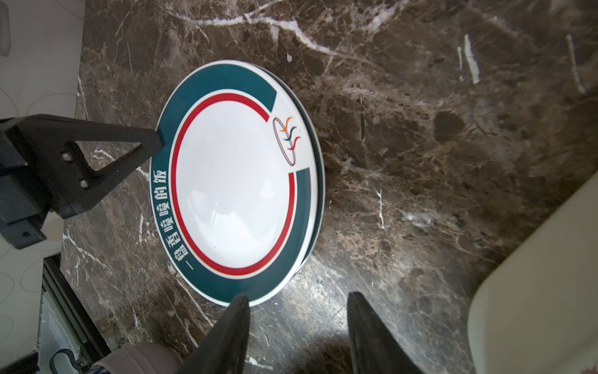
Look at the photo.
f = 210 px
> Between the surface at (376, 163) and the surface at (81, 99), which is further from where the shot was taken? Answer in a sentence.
Of the surface at (81, 99) and the surface at (376, 163), the camera is farther from the surface at (81, 99).
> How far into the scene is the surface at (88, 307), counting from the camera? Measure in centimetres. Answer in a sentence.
The distance between the lens and the surface at (88, 307) is 37.7 cm.
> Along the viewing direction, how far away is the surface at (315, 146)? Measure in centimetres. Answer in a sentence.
Judging by eye, the surface at (315, 146) is 13.3 cm from the camera.
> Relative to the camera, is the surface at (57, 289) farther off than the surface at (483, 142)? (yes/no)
Yes
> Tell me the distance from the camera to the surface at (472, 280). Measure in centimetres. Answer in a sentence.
The surface at (472, 280) lies at roughly 12.5 cm from the camera.
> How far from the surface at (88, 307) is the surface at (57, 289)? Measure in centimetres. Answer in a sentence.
The segment joining the surface at (57, 289) and the surface at (88, 307) has a length of 12.7 cm.
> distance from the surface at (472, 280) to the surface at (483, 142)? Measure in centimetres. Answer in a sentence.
The segment joining the surface at (472, 280) and the surface at (483, 142) has a length of 7.6 cm.
